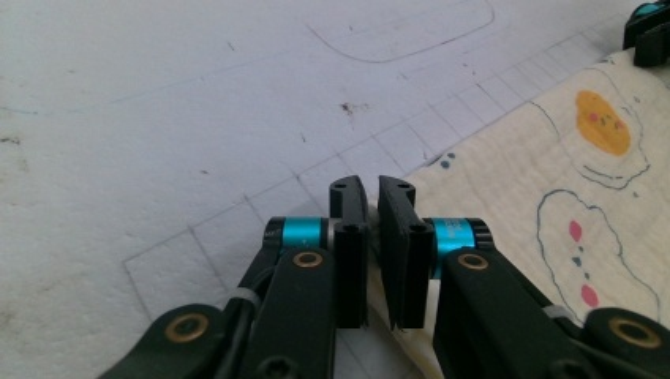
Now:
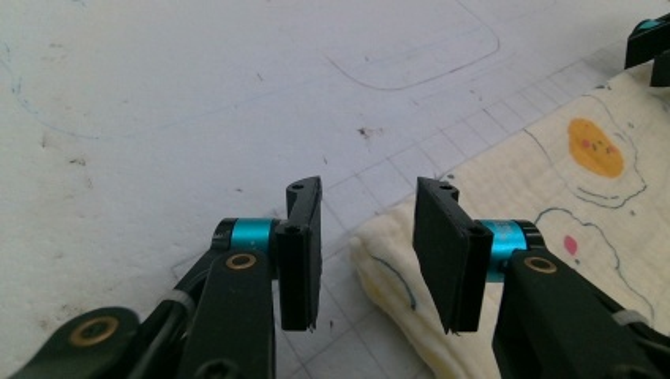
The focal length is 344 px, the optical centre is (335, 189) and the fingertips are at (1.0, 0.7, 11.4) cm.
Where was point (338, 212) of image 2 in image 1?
[317, 196]
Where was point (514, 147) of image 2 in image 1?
[521, 120]
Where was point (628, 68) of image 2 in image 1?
[626, 48]
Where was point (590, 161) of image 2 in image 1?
[597, 137]
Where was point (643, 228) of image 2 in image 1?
[646, 210]
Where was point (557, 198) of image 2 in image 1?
[562, 178]
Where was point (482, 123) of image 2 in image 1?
[476, 99]
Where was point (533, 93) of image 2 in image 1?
[529, 68]
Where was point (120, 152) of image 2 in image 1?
[64, 129]
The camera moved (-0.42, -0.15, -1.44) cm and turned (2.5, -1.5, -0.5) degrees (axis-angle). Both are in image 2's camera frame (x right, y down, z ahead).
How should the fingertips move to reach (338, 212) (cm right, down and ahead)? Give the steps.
In image 1: (317, 196)
Lens distortion: small
Without the rotation = (317, 196) rotated by (-2.5, 1.5, 0.5) degrees = (326, 211)
Disparity in x = 326 − 338 = -12 px
Pixels from centre = 326 − 335 = -9 px
Depth = (focal length × move right − pixels from centre × move ahead) ÷ disparity = (344 × (-0.42) − (-9) × (-1.44)) ÷ (-12) = (-144.48 − 12.96) ÷ (-12) = -157.44 ÷ (-12) = 13.1 cm
Right of the camera = (x − centre x) × depth ÷ focal length = (338 − 335) × 13.1 ÷ 344 = 0.1 cm
Down from the camera = (y − centre y) × depth ÷ focal length = (212 − 189) × 13.1 ÷ 344 = 0.9 cm
From the fingertips = (right, down, depth) − fingertips = (0.1, 0.9, 13.1) − (1.0, 0.7, 11.4) = (-0.9, 0.2, 1.7) cm
Is that point where the fingertips would close? no
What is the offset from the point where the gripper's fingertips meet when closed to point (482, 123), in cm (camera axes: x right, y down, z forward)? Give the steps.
In image 1: (476, 99)
Lens distortion: small
Without the rotation = (476, 99) rotated by (-2.5, 1.5, 0.5) degrees = (486, 115)
Disparity in y = 115 − 123 = -8 px, too small to triangulate
Depth ≈ 18.9 cm
Right of the camera = (x − centre x) × depth ÷ focal length = (482 − 335) × 18.9 ÷ 344 = 8.1 cm
Down from the camera = (y − centre y) × depth ÷ focal length = (123 − 189) × 18.9 ÷ 344 = -3.6 cm
From the fingertips = (right, down, depth) − fingertips = (8.1, -3.6, 18.9) − (1.0, 0.7, 11.4) = (7.1, -4.3, 7.5) cm
Is that point where the fingertips would close? no
